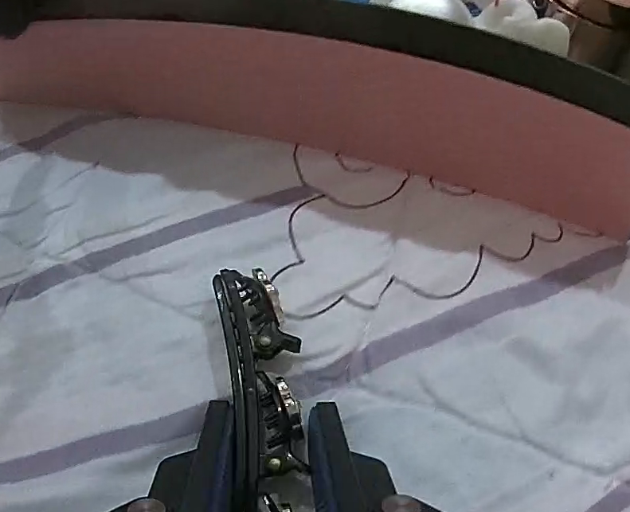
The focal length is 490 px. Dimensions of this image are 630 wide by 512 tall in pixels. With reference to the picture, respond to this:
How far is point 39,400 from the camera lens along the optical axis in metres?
0.12

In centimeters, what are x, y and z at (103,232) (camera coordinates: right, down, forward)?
(-6.8, -0.9, 14.9)

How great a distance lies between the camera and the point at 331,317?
0.13 meters

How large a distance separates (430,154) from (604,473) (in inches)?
4.30

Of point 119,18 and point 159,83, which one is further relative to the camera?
point 159,83

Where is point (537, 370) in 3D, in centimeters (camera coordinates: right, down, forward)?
(6.2, 3.1, 12.4)

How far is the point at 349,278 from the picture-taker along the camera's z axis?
14.0 centimetres

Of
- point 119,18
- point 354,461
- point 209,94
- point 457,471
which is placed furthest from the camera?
point 209,94

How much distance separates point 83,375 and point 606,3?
0.22 meters

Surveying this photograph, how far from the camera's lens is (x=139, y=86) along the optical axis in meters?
0.16

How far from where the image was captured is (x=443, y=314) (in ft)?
0.44

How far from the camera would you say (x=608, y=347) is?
5.02 inches

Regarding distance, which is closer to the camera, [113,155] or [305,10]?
[305,10]

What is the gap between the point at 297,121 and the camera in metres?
0.16

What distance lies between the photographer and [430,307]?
135 millimetres

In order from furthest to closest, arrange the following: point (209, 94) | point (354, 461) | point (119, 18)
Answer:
point (209, 94) > point (119, 18) > point (354, 461)

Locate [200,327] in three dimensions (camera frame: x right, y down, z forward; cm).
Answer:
(-3.2, 2.0, 13.2)

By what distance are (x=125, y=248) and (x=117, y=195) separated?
0.02m

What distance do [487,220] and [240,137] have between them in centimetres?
8.8

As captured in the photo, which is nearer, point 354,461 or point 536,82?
point 354,461

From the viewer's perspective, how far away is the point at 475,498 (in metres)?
0.11

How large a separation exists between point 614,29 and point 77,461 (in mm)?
232

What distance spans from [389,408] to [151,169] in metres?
0.11
